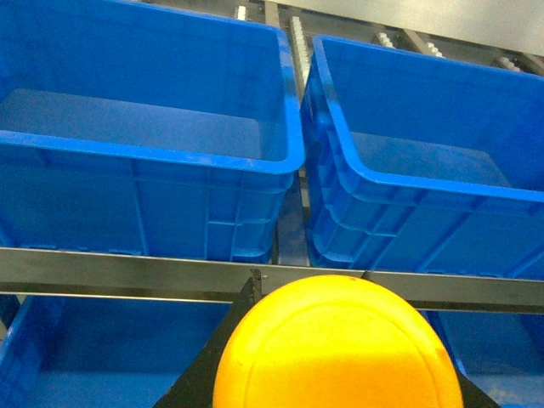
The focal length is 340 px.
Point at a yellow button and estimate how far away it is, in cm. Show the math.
Pixel: (337, 344)
Edges: (228, 341), (440, 341)
Size in pixels = 440 − 228 = 212 px
True size ≈ 4.3 cm
Distance from the camera = focal length × true size ÷ size in pixels = 340 × 4.3 ÷ 212 = 6.9 cm
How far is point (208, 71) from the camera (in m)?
0.520
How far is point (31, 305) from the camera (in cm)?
66.9
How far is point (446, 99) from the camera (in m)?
0.580
